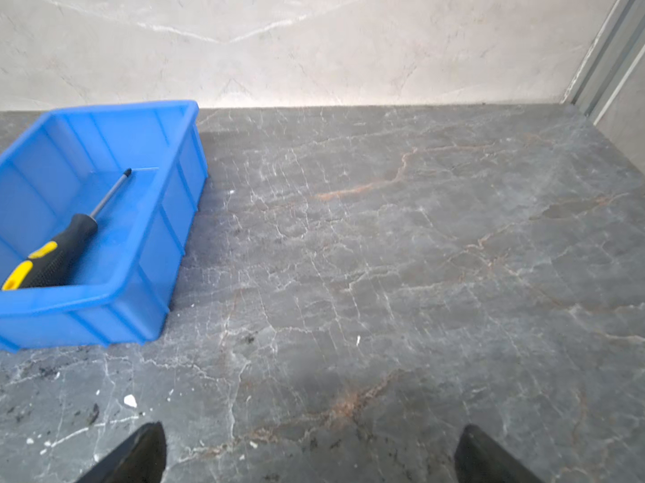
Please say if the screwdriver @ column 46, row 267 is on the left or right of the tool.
left
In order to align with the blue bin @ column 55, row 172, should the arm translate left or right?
left
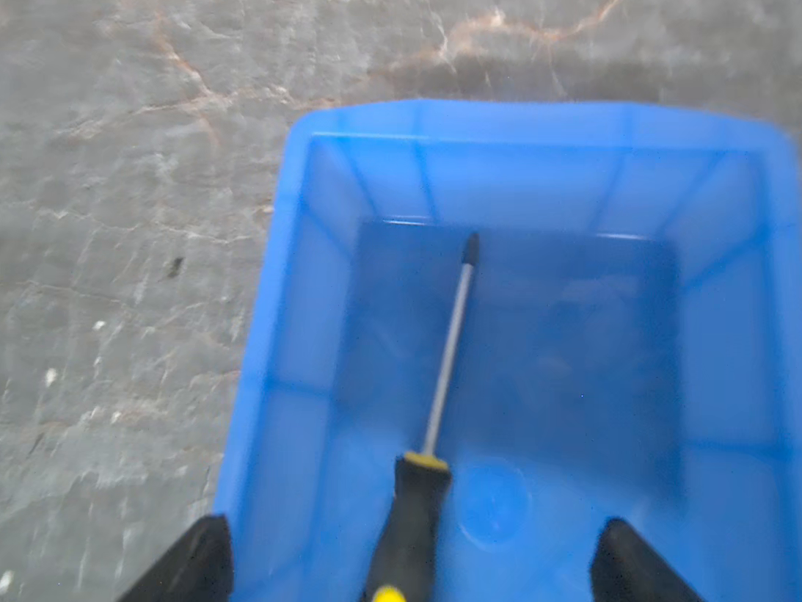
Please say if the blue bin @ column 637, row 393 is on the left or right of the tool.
right
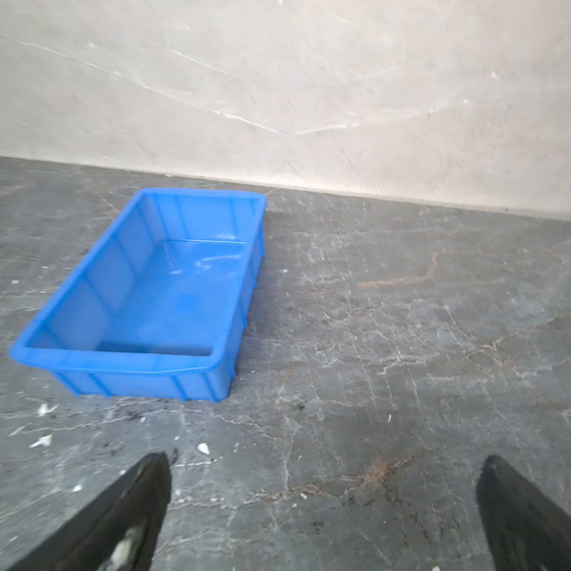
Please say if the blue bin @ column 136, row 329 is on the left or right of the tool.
left
